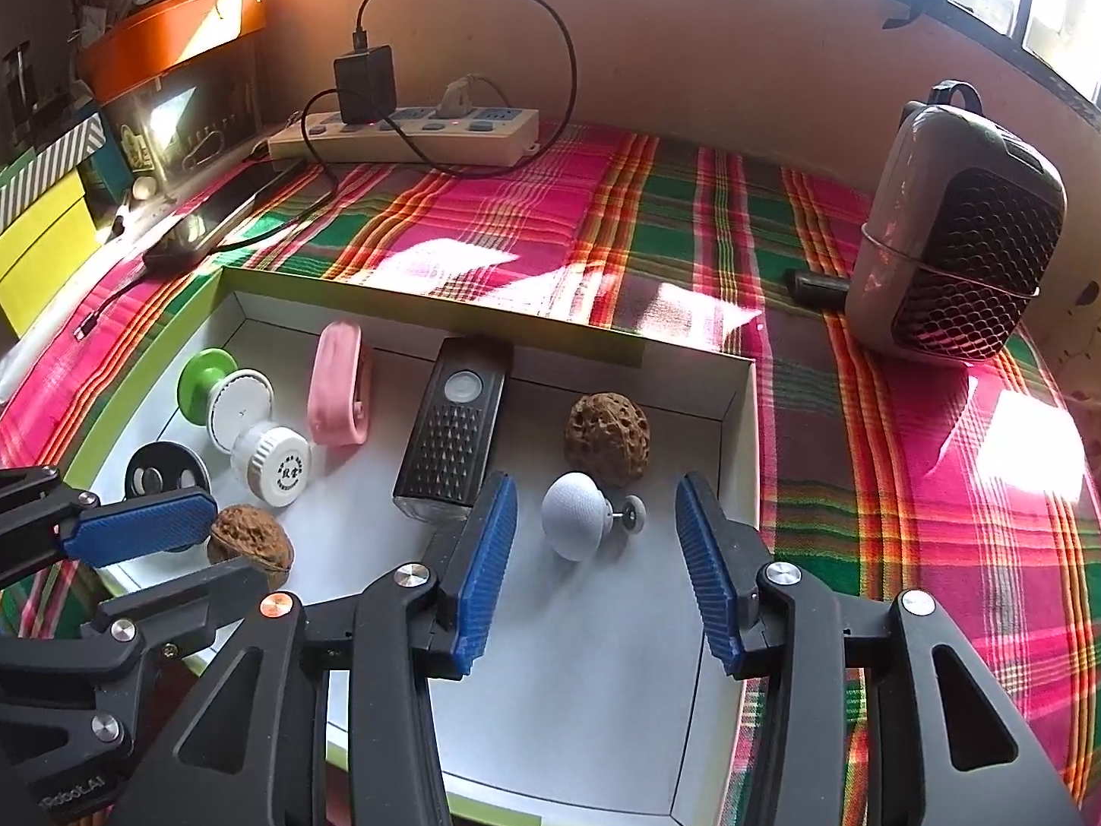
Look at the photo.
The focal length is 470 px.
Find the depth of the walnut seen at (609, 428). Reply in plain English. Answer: The walnut seen at (609, 428) is at a depth of 0.138 metres.
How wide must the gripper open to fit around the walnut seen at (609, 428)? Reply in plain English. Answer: The walnut seen at (609, 428) has a width of 0.026 metres.
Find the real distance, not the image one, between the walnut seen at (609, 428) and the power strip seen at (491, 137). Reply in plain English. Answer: Measured point to point, the walnut seen at (609, 428) and the power strip seen at (491, 137) are 0.263 metres apart.
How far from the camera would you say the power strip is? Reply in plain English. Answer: Seen from the camera, the power strip lies at a depth of 0.306 metres.
